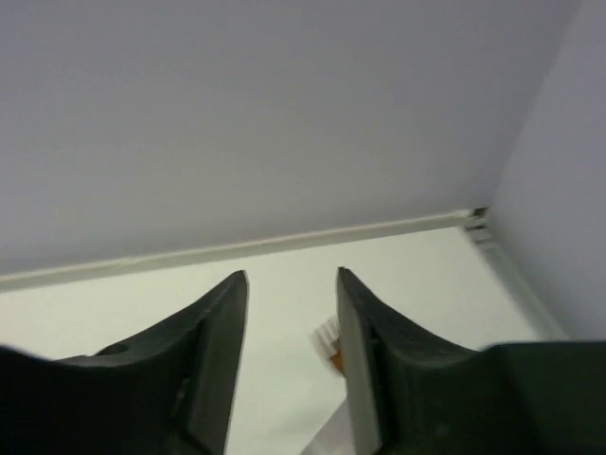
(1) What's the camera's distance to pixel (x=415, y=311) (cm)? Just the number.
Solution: 46.0
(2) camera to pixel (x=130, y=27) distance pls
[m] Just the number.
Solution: 0.344
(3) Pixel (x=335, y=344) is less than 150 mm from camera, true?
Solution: nope
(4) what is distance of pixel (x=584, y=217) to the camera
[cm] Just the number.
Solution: 42.9
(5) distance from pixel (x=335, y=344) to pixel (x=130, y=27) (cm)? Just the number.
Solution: 33.5
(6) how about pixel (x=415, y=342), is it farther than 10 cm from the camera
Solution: nope
